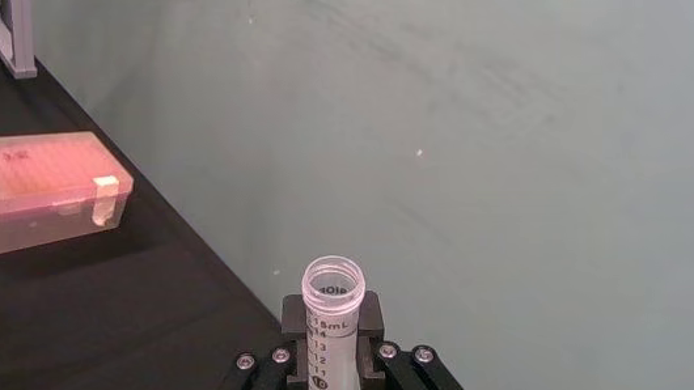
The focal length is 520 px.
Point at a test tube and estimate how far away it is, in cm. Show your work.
Location: (333, 279)
Edge pixels: (307, 335), (356, 335)
Size in pixels = 356 - 307 = 49 px
True size ≈ 1.4 cm
Depth = focal length · true size / size in pixels = 520 · 1.4 / 49 = 14.9 cm
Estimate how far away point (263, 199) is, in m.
0.942
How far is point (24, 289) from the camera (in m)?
0.375
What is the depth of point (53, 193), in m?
0.394
